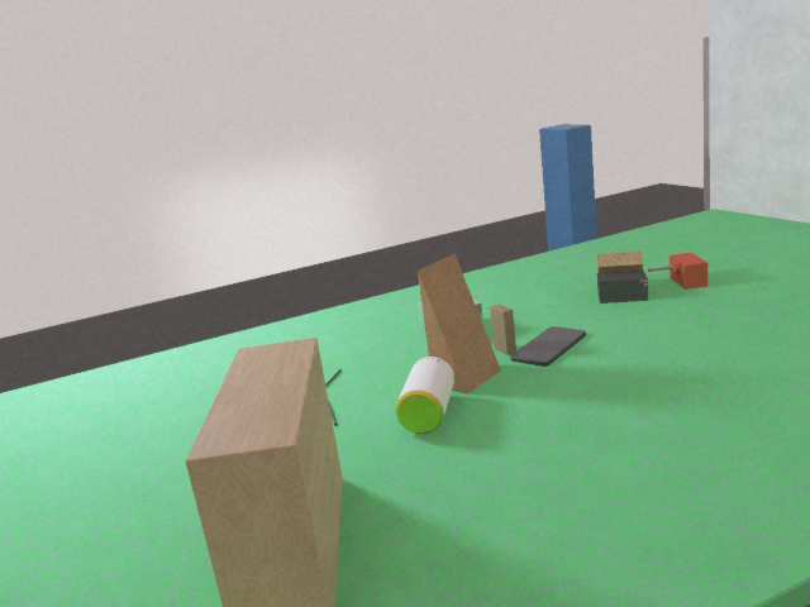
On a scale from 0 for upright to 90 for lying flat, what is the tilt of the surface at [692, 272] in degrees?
0 degrees

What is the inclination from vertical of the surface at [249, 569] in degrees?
0 degrees

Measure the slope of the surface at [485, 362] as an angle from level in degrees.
71 degrees

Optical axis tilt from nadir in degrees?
72 degrees

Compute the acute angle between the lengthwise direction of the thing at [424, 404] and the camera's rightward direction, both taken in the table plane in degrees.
79 degrees

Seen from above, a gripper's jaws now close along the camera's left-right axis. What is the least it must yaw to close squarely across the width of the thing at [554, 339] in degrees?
41 degrees

